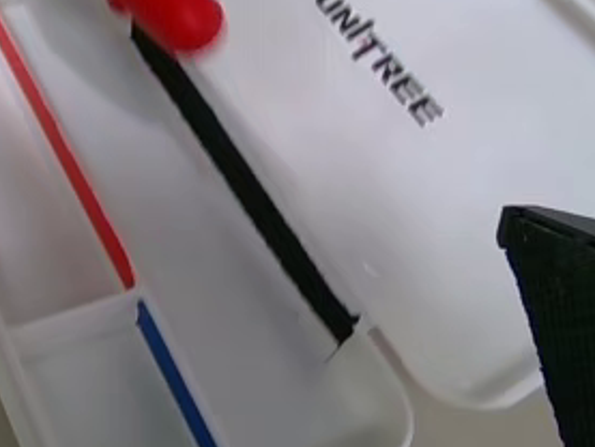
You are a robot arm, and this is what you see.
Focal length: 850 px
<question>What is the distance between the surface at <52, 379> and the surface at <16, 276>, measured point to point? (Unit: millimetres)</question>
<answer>32</answer>
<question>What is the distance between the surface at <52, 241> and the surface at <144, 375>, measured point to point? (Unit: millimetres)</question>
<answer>46</answer>
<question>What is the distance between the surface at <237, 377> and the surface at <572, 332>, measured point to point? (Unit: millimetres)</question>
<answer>132</answer>
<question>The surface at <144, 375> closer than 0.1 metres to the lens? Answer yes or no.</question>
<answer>no</answer>
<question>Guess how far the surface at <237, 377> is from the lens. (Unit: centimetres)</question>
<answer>21.6</answer>
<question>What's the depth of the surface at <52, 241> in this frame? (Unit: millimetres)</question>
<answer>227</answer>
